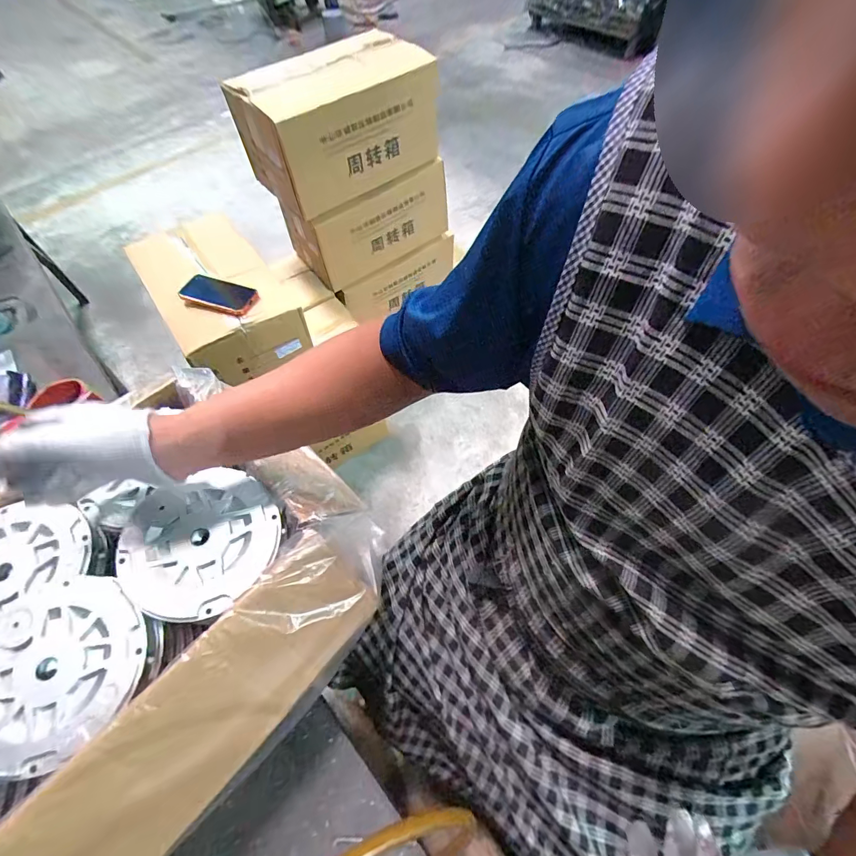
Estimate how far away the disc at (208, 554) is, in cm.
37.8
